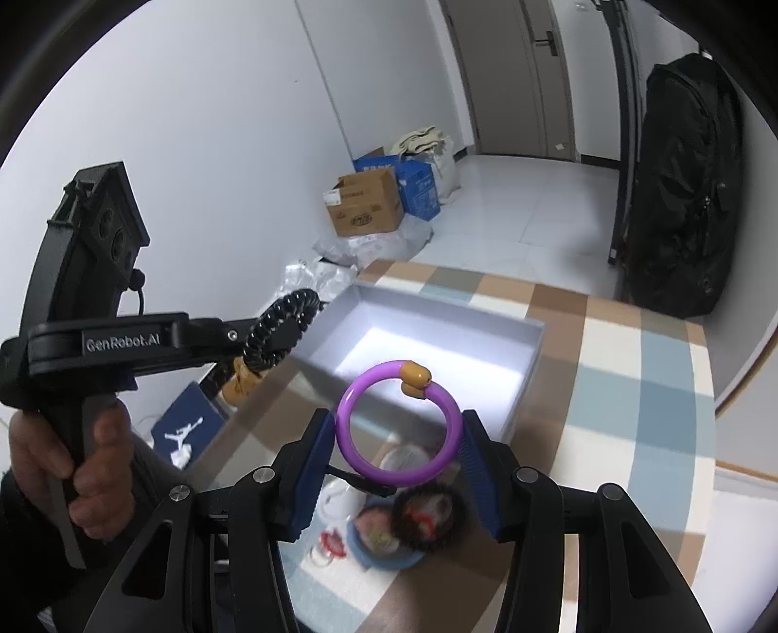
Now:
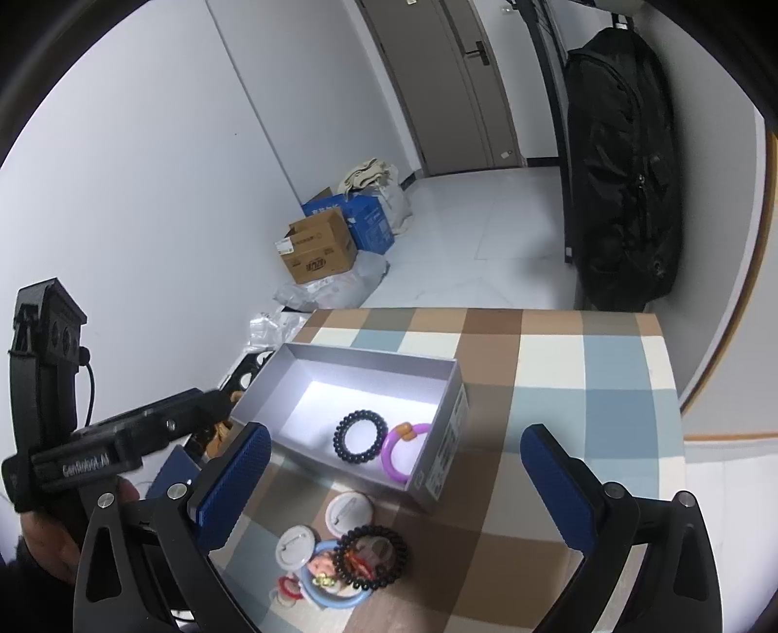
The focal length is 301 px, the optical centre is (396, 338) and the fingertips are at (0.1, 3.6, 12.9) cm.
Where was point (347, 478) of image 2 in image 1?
[410, 429]
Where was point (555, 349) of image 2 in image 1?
[615, 337]
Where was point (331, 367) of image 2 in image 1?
[399, 315]
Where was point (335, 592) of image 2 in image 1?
[388, 551]
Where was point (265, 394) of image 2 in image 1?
[327, 332]
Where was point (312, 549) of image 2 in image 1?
[362, 504]
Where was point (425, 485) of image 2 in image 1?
[505, 440]
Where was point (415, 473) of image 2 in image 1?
[504, 426]
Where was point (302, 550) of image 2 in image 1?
[349, 505]
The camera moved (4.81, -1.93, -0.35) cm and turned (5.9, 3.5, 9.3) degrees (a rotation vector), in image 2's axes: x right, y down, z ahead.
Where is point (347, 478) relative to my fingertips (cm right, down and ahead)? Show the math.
In image 1: (410, 429)
Lens distortion: too large to triangulate
Estimated depth ≈ 18.2 cm
Right of the camera ≈ -3.2 cm
Down from the camera ≈ 9.2 cm
From the fingertips = (right, down, depth) − fingertips = (-3.2, 9.2, 18.2) − (0.1, 3.6, 12.9) = (-3.3, 5.6, 5.3) cm
Is that point where the fingertips would close? no
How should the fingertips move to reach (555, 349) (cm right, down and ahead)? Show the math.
In image 1: (615, 337)
Lens distortion: too large to triangulate
Estimated depth ≈ 24.9 cm
Right of the camera ≈ 14.6 cm
Down from the camera ≈ 1.0 cm
From the fingertips = (right, down, depth) − fingertips = (14.6, 1.0, 24.9) − (0.1, 3.6, 12.9) = (14.5, -2.6, 12.0) cm
Is that point where the fingertips would close? no
